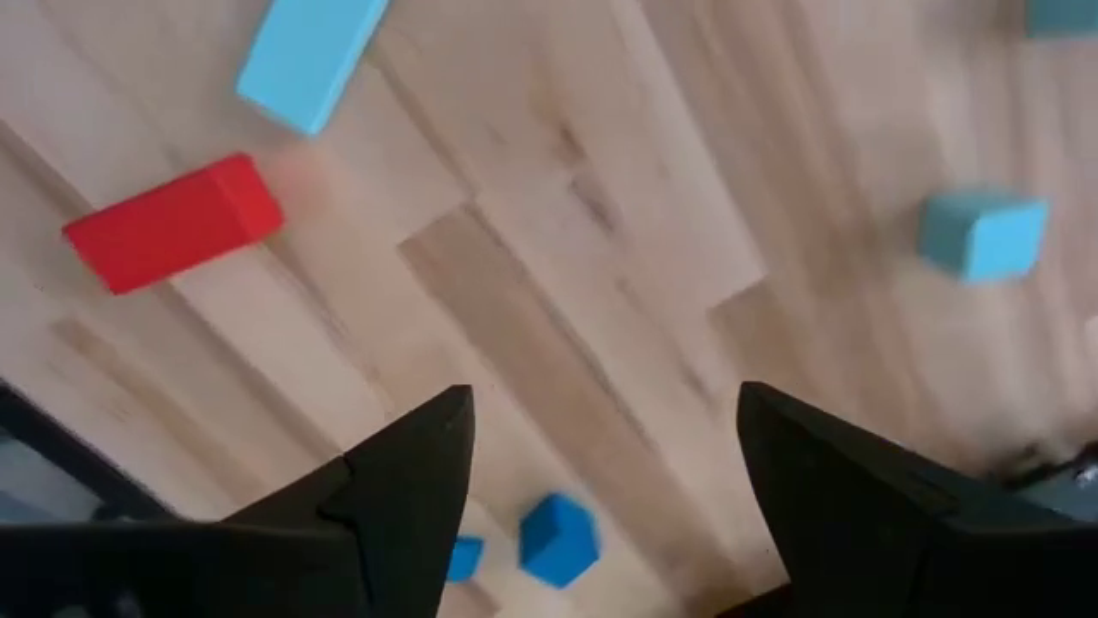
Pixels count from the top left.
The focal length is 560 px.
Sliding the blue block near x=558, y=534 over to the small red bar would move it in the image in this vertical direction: up.
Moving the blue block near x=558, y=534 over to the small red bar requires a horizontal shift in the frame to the left.
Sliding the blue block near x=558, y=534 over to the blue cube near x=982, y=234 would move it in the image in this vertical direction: up.
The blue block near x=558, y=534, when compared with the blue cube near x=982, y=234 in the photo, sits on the left.
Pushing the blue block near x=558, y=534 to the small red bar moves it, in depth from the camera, closer
